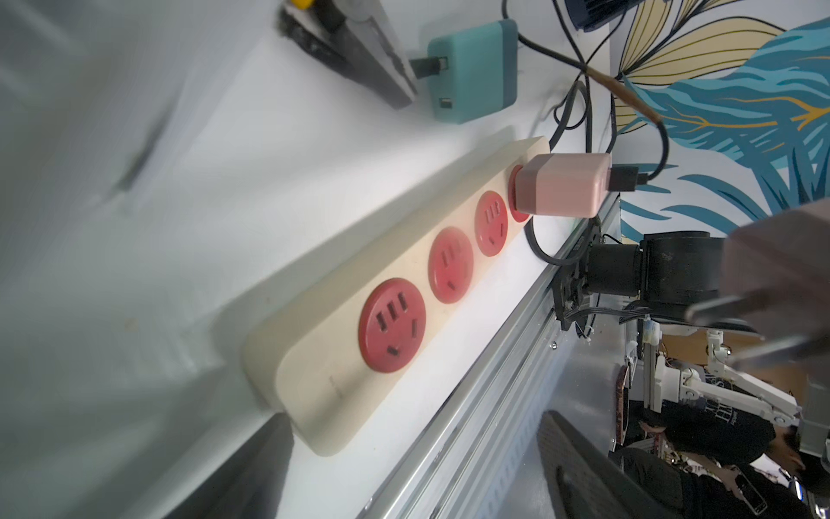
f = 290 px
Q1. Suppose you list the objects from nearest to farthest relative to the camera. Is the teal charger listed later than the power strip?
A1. Yes

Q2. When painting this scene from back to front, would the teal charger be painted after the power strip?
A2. No

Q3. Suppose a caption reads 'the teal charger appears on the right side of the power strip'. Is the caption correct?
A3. Yes

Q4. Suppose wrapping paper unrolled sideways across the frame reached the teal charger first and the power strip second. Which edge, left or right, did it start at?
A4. Right

